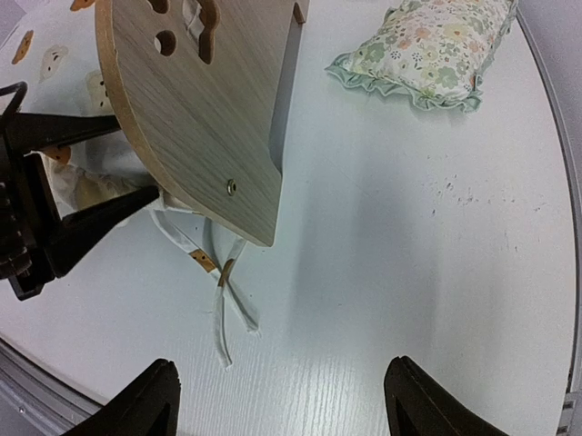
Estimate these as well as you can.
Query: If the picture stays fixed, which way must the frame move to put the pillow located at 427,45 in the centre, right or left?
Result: Right
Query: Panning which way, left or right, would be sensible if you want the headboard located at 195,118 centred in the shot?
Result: Left
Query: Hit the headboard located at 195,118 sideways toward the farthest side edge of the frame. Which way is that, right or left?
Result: Right
